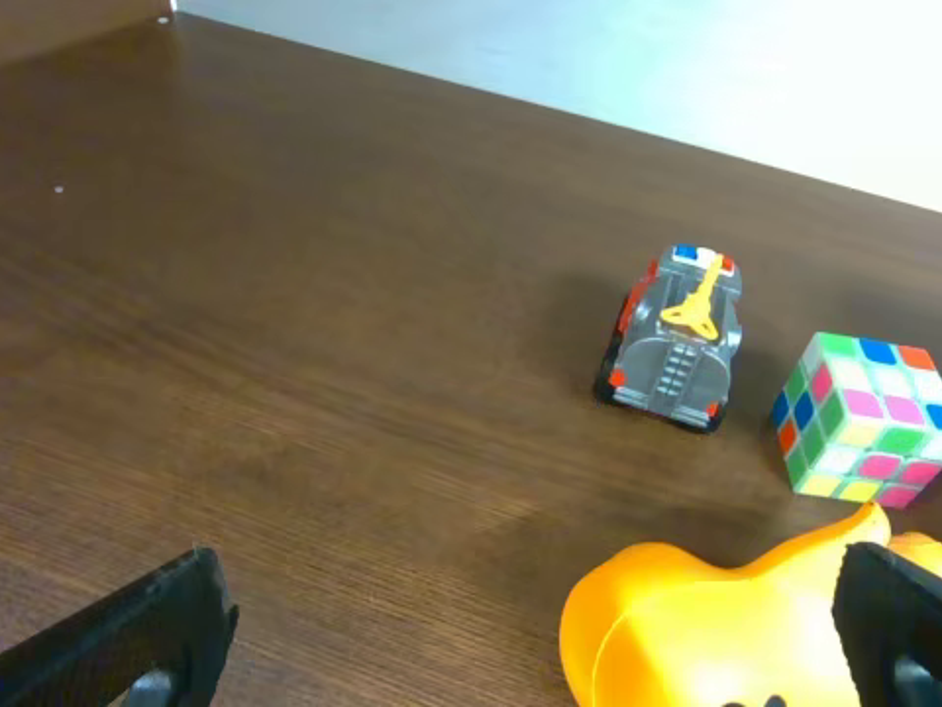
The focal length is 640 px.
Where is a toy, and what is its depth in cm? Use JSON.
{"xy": [680, 334], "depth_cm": 27.6}
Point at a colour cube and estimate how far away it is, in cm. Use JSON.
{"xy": [872, 425], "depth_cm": 26.8}
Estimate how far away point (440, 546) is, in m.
0.257
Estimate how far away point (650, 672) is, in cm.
18.2
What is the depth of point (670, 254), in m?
0.312
